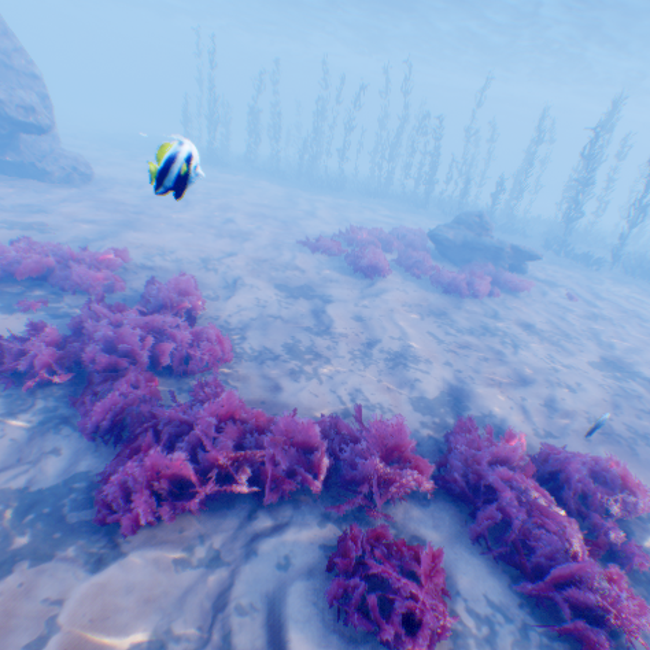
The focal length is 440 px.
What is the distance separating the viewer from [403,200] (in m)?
31.1

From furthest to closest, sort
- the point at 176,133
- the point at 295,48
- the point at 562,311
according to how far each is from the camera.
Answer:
the point at 295,48, the point at 176,133, the point at 562,311

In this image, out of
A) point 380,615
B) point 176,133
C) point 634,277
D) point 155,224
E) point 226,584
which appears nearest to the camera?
point 380,615

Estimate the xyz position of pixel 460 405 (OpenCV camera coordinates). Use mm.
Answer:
(2272, 1356, 7060)

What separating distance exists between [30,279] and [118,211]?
6904 mm

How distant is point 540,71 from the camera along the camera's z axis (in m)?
44.1

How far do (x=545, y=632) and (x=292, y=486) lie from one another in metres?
2.72

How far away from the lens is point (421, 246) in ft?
55.2

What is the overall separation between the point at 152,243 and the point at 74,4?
76344 mm

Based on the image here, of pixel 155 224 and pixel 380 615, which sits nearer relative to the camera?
pixel 380 615

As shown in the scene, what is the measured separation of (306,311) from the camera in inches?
388

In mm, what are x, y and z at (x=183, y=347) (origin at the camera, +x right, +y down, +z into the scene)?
(-2107, 374, 6862)

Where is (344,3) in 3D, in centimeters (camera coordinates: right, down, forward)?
(180, -2521, 3648)

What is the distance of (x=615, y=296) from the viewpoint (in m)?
16.0

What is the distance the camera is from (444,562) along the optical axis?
419 cm

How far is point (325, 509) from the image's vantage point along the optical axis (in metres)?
4.67

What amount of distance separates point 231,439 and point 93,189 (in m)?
16.5

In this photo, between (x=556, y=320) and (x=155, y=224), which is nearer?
(x=556, y=320)

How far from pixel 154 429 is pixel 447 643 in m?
3.70

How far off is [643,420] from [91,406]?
884 cm

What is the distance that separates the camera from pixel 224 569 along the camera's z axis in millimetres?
3902

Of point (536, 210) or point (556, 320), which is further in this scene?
point (536, 210)

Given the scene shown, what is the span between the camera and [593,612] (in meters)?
3.65
